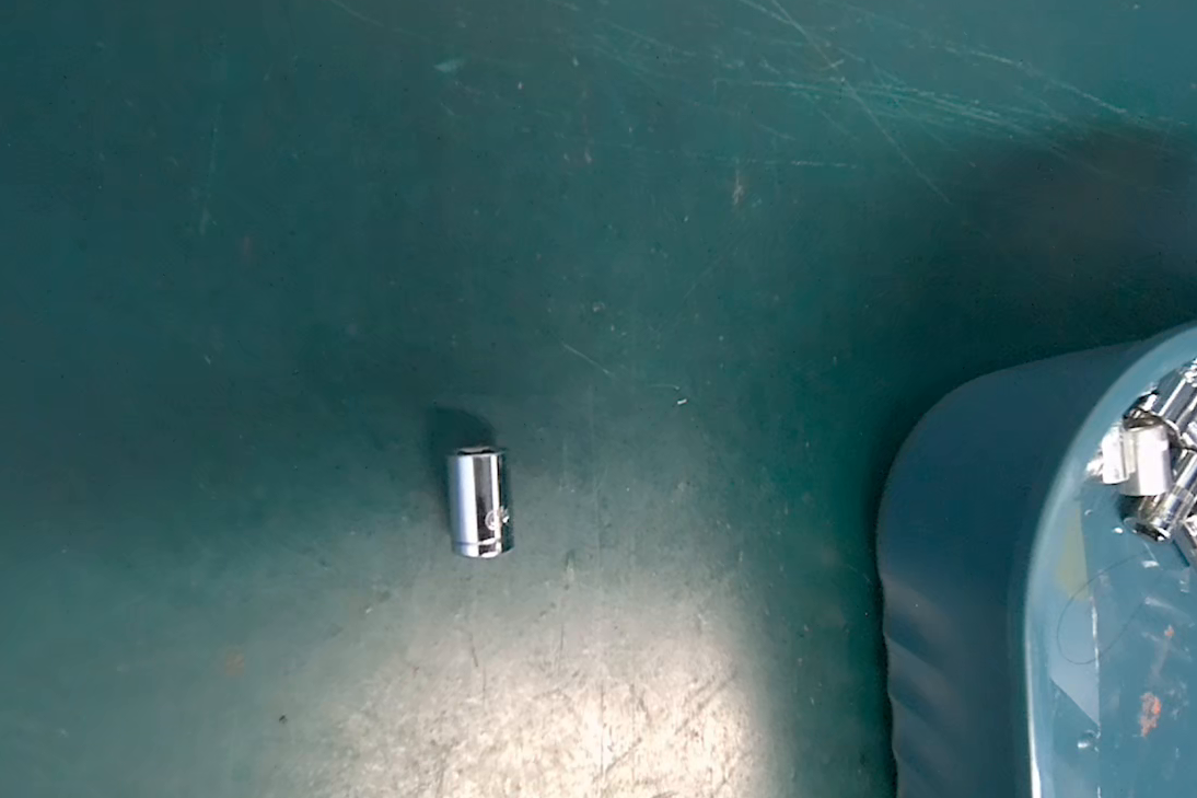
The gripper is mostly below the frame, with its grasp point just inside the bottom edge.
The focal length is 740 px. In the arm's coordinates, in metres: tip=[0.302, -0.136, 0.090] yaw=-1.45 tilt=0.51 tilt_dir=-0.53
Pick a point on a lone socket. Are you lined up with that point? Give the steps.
Lone socket: at (479, 501)
Going straight down, the gripper lands at: (532, 591)
Error right in the image: about -0.012 m
Error up in the image: about 0.023 m
Image right, in the arm's axes = (cos(yaw), sin(yaw)) = (cos(-1.45), sin(-1.45)) = (0.121, -0.993)
Image up, in the arm's axes = (-sin(yaw), cos(yaw)) = (0.993, 0.121)
Move = error right * image right + error up * image up = -0.012 * (0.121, -0.993) + 0.023 * (0.993, 0.121) = (0.021, 0.015) m
New position = tip + move = (0.302, -0.136) + (0.021, 0.015) = (0.323, -0.121) m
Length of the move = sqrt(0.021^2 + 0.015^2) = 0.026 m
Lined up (within 0.02 m)? 0.026 >= 0.02, so no
